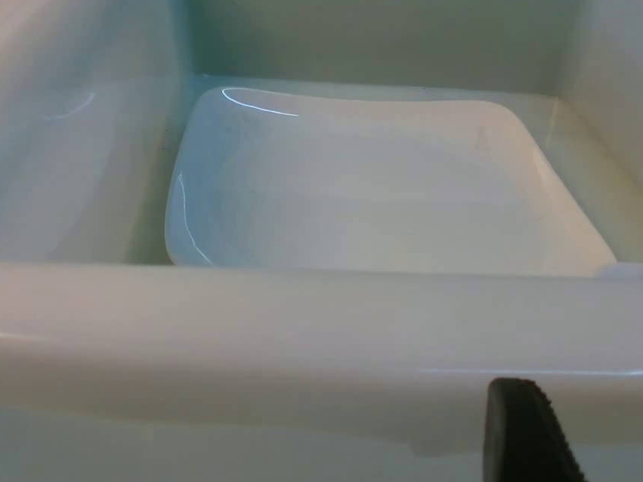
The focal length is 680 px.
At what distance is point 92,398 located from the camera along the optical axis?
0.120 metres

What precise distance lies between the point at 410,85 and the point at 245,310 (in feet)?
1.529

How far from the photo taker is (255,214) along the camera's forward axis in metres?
0.385

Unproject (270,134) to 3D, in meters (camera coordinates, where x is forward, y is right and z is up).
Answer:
(0.464, -0.035, 0.072)

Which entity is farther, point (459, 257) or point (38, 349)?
point (459, 257)

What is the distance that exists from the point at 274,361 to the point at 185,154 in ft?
1.086

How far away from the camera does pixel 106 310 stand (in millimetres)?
122

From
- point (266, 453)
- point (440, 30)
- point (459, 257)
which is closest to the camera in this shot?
point (266, 453)

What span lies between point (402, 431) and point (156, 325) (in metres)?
0.046

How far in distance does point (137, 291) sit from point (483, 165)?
0.366 m

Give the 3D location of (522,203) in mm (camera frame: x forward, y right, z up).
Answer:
(421, 125, 23)

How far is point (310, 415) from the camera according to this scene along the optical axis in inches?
4.63

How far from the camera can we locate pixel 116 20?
34.8 cm

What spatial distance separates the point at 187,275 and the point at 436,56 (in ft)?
1.493

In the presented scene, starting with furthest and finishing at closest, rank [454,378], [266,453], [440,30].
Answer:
1. [440,30]
2. [266,453]
3. [454,378]

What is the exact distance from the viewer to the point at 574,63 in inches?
20.97

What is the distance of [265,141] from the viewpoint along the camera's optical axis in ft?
1.495

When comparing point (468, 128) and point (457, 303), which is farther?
point (468, 128)

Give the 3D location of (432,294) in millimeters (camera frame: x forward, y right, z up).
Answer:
(127, 21, -10)

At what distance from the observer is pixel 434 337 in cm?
11.9

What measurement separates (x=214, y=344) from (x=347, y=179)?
1.044ft

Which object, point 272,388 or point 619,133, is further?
point 619,133

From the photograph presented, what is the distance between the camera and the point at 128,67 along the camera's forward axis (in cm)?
36.0
